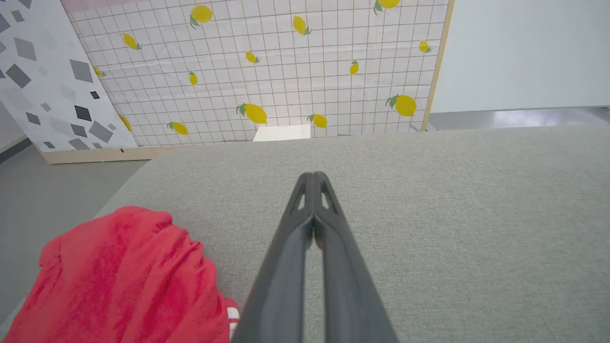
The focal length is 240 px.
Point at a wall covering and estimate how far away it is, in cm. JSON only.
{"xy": [217, 68], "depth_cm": 85.6}
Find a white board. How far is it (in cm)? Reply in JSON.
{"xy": [526, 58], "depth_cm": 96.3}
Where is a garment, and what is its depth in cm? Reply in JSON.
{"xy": [124, 289], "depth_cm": 18.6}
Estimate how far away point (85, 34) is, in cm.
79.3
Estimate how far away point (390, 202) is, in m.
0.290
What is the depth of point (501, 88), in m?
1.042
